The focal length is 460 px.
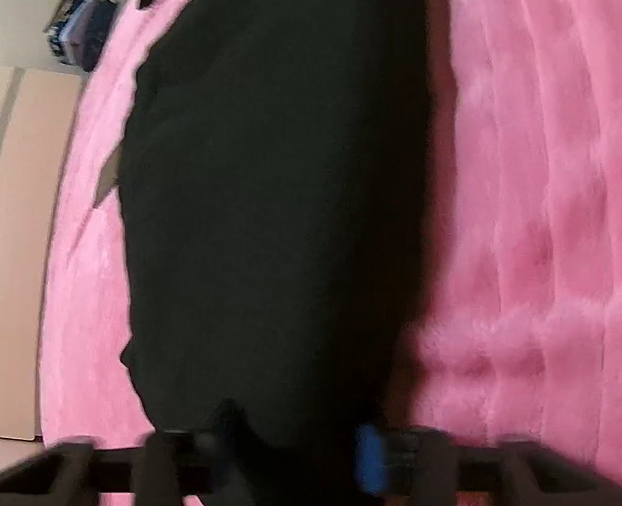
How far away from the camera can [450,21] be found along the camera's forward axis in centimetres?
13.3

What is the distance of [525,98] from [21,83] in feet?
6.724

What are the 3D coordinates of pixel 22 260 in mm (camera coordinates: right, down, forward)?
(-1130, -3, 1557)

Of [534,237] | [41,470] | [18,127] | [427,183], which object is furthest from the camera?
[18,127]

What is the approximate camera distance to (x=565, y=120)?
9.7 centimetres

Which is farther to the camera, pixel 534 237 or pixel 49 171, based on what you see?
pixel 49 171

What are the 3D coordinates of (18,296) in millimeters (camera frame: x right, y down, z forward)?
(-1148, 136, 1536)

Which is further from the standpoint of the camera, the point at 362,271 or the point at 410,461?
the point at 362,271

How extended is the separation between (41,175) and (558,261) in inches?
75.78

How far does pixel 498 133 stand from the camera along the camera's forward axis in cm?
11.4

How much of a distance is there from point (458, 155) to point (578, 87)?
41mm

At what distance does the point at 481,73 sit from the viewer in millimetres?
121

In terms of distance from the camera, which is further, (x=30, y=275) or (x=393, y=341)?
(x=30, y=275)

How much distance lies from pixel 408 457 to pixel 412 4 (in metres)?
0.139

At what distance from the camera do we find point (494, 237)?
11.2 centimetres

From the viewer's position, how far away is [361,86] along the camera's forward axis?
13.2cm

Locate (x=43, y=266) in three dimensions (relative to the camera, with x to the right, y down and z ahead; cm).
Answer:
(-105.8, 2.4, 160.2)

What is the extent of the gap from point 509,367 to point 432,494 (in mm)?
44

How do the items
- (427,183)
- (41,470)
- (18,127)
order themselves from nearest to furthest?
(41,470)
(427,183)
(18,127)

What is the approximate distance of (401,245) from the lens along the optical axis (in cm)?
12.9

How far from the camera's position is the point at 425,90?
13.6 cm

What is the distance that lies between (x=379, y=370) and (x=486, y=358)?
0.101ft

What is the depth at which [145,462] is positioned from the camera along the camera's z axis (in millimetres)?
82
